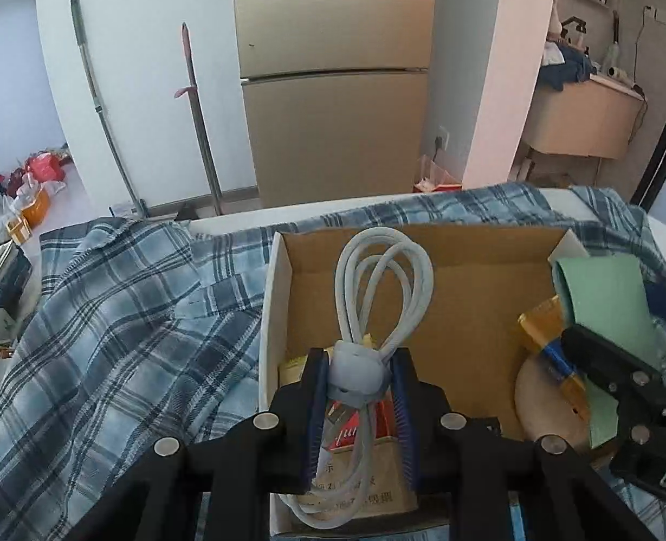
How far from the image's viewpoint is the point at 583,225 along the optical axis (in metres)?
0.26

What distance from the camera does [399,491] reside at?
0.11 metres

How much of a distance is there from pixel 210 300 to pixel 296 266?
0.226 ft

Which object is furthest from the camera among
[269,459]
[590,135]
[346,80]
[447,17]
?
[590,135]

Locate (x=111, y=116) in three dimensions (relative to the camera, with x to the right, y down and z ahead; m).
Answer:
(-0.972, -0.656, 1.096)

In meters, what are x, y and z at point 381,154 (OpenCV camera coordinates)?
(0.147, -0.357, 0.978)

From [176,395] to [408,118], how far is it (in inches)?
37.14

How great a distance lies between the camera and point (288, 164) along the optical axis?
3.117 ft

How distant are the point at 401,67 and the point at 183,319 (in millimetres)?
864

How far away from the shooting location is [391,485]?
11.4 centimetres

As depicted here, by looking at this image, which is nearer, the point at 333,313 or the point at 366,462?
the point at 366,462

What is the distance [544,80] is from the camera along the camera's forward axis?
91.9cm

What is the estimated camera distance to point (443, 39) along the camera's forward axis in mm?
1061

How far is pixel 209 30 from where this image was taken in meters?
0.97

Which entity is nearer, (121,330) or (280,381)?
(280,381)

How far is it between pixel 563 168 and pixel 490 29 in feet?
4.69

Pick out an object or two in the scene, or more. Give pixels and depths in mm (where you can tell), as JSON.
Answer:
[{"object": "pale grey-blue strap", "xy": [357, 376], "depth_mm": 108}, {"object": "white coiled cable", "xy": [382, 285]}, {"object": "fridge", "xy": [335, 85], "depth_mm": 788}]

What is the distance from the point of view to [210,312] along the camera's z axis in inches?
8.94
